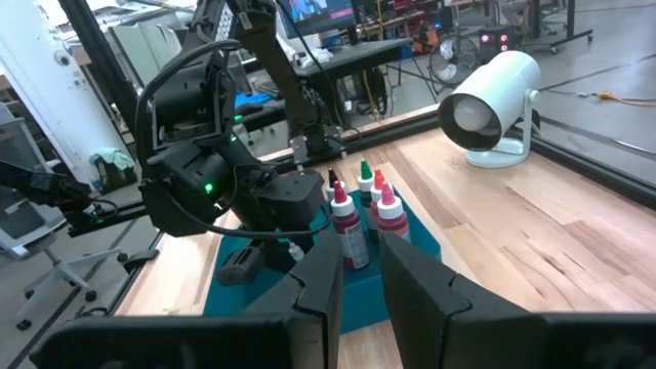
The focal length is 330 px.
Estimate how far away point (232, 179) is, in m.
0.346
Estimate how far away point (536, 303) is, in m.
0.325
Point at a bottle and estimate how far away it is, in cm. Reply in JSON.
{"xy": [346, 221], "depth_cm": 40.1}
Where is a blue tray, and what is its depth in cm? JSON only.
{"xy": [229, 298], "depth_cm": 40.9}
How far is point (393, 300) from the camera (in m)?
0.091
